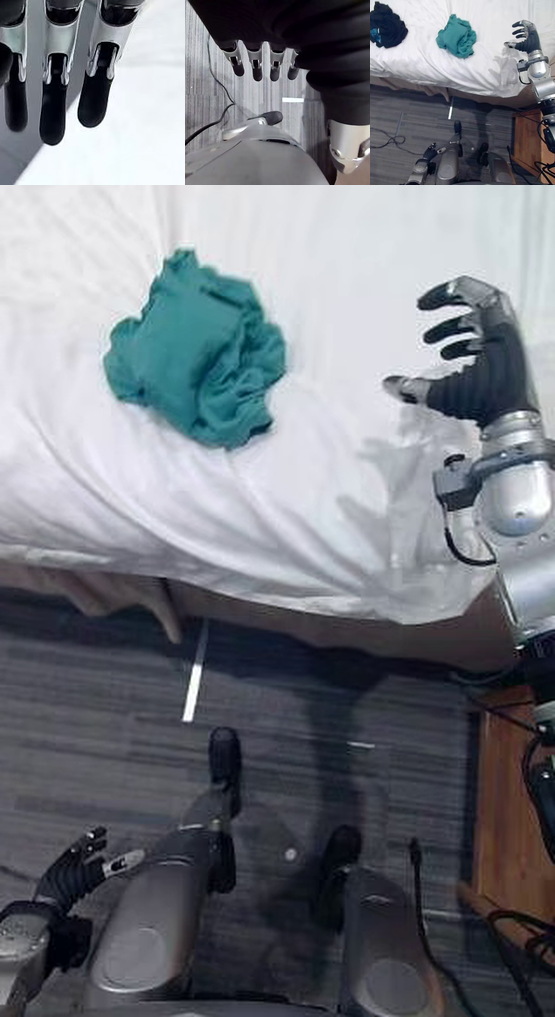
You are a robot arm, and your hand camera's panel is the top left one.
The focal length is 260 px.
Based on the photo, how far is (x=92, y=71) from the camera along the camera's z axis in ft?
0.491

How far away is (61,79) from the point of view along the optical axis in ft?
0.514

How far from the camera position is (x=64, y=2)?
0.117 metres

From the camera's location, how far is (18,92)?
15.6 centimetres

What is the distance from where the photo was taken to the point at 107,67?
0.479 ft

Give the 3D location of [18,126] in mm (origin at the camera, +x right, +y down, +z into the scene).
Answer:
(-48, 22, 172)

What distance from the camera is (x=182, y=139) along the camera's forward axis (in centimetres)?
32.3

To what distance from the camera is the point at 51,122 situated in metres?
0.156

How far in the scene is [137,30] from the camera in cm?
75.8

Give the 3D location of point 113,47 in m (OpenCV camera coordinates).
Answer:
(0.009, -0.021, 0.141)

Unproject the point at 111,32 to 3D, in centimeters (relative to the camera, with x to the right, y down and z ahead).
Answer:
(0.8, -2.7, 13.3)

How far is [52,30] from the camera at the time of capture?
0.149 meters
